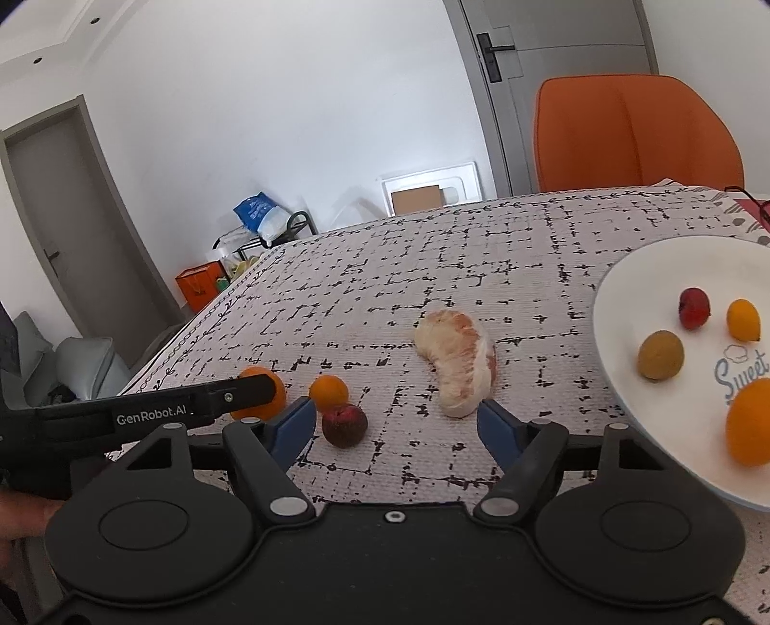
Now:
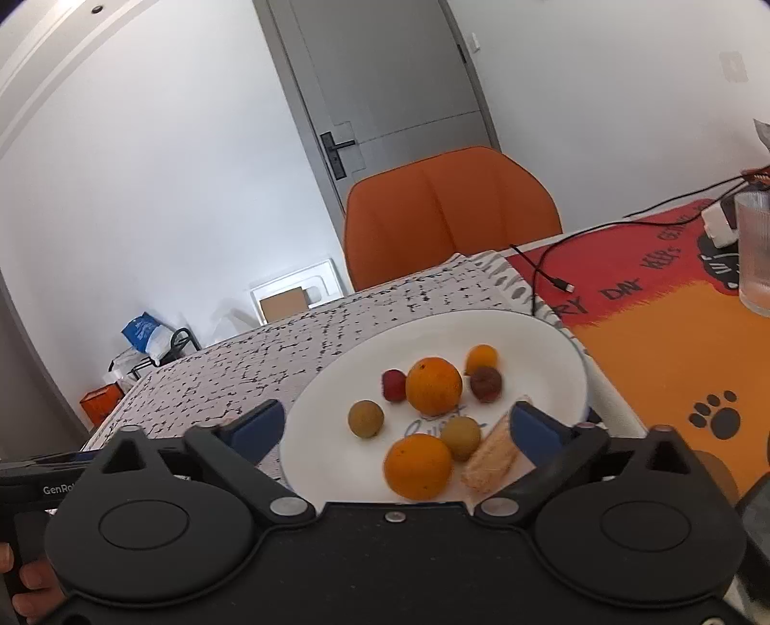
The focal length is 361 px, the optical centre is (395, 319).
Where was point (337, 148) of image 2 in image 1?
[494, 50]
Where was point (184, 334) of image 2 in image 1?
[302, 218]
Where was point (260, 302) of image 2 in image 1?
[391, 194]
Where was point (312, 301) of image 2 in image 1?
[447, 201]
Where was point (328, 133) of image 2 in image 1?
[486, 34]
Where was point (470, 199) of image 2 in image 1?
[662, 129]
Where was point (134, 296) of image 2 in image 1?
[249, 177]
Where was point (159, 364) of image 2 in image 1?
[270, 245]
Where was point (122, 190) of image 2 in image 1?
[247, 70]
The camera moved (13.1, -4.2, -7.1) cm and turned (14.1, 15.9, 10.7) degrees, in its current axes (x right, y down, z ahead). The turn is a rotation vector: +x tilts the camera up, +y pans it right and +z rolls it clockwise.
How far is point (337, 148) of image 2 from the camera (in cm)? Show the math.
Same point in image 1: (494, 50)
Lens distortion: too large to triangulate
Depth by eye ≈ 152.1 cm
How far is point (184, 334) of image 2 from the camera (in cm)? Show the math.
Same point in image 1: (302, 218)
Lens distortion: too large to triangulate
Depth by eye ≈ 178.9 cm
